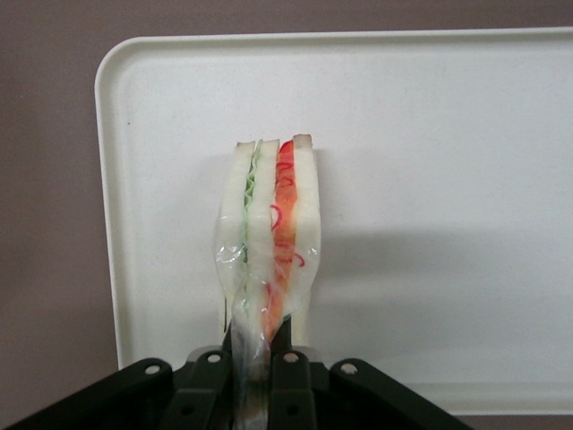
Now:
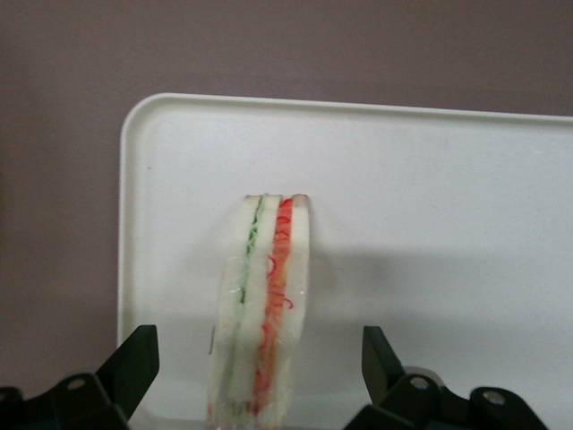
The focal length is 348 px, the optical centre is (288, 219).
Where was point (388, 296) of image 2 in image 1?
[392, 240]
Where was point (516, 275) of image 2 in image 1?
[525, 206]
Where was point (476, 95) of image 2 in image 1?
[474, 13]
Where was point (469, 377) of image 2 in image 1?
[481, 316]
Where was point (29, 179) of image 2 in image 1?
[1, 146]
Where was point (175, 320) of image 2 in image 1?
[172, 282]
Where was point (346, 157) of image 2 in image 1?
[337, 93]
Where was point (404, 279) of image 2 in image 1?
[407, 220]
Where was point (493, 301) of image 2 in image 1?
[502, 236]
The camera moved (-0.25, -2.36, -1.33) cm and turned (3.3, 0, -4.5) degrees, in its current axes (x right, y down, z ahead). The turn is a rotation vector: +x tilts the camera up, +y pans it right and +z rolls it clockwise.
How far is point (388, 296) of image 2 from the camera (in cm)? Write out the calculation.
Match in image 1: (392, 240)
Lens distortion: small
Without the rotation = (392, 240) rotated by (-3.3, 0, 4.5) degrees = (390, 268)
Parallax in y = 268 - 296 = -28 px
Pixels from centre = 268 - 219 = 49 px
Depth = (focal length · move down - pixels from centre · move ahead) / parallax = (348 · (-2.36) - 49 · (-1.33)) / (-28) = (-821.28 - (-65.17)) / (-28) = -756.11 / (-28) = 27.0 cm
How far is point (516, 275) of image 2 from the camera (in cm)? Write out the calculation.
Match in image 1: (525, 206)
Lens distortion: small
Without the rotation = (525, 206) rotated by (-3.3, 0, 4.5) degrees = (525, 245)
Parallax in y = 245 - 275 = -30 px
Pixels from centre = 245 - 219 = 26 px
Depth = (focal length · move down - pixels from centre · move ahead) / parallax = (348 · (-2.36) - 26 · (-1.33)) / (-30) = (-821.28 - (-34.58)) / (-30) = -786.7 / (-30) = 26.2 cm
